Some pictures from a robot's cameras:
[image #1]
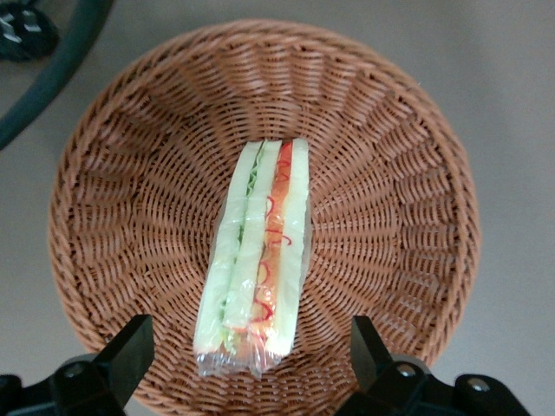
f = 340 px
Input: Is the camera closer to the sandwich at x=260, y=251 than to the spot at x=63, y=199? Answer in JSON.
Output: {"value": true}
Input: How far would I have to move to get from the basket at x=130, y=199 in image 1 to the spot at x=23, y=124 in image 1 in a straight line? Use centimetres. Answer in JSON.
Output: {"value_cm": 11}
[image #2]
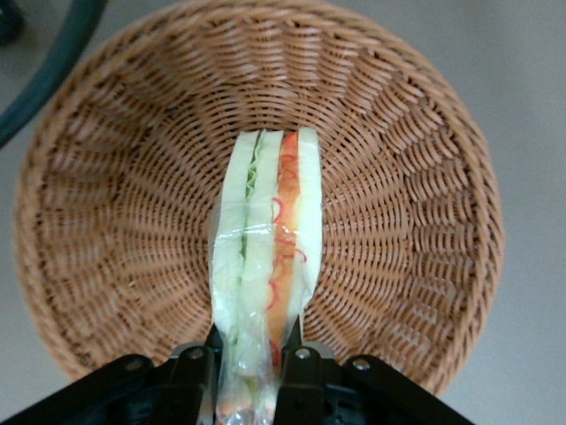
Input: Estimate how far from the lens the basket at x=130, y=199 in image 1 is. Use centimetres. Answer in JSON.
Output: {"value_cm": 26}
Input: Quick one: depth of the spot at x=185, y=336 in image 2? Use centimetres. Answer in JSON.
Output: {"value_cm": 26}
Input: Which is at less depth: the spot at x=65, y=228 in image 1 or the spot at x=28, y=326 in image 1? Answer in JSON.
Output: {"value": "spot at x=65, y=228 in image 1"}
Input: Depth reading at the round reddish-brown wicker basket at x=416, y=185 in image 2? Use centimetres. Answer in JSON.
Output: {"value_cm": 23}
